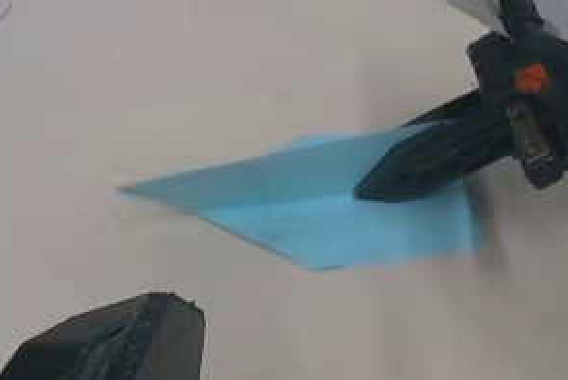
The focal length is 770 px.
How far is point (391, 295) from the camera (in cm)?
30.2
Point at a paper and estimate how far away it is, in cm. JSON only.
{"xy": [288, 201], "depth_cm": 33.8}
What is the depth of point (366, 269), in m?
0.31
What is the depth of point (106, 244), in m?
0.33
